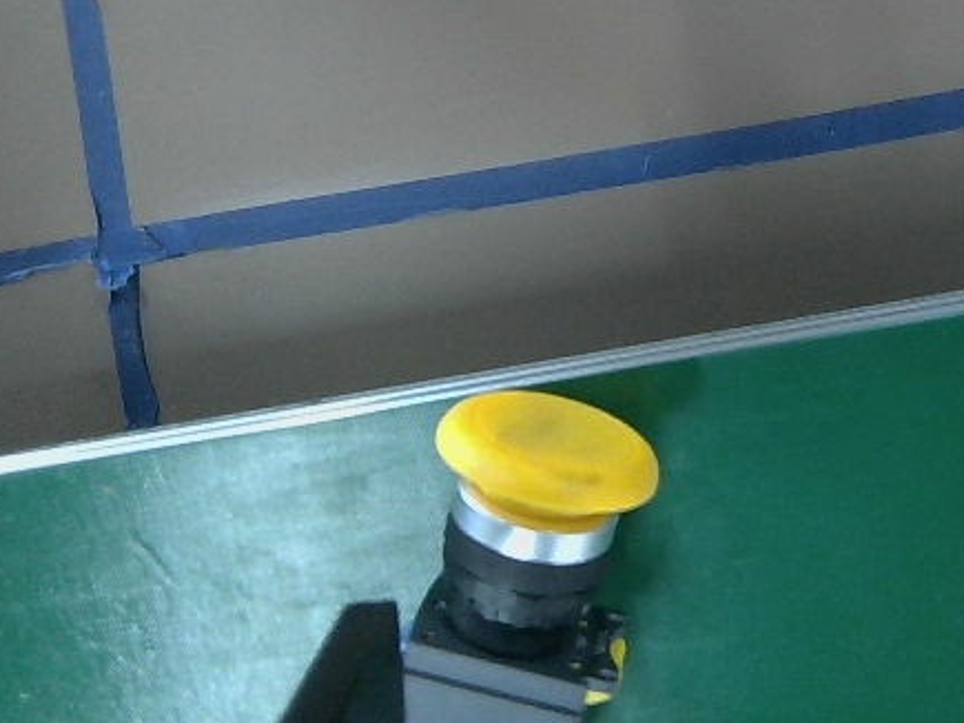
<question>With the gripper opened to 10 mm, will the yellow button seen at column 550, row 462 fit between the fingers? (Y/N)</question>
<answer>N</answer>
<question>What depth does the camera see the yellow button seen at column 550, row 462 at?</question>
<answer>197 mm</answer>
<question>How long is the yellow button seen at column 550, row 462 in actual size?</question>
<answer>42 mm</answer>
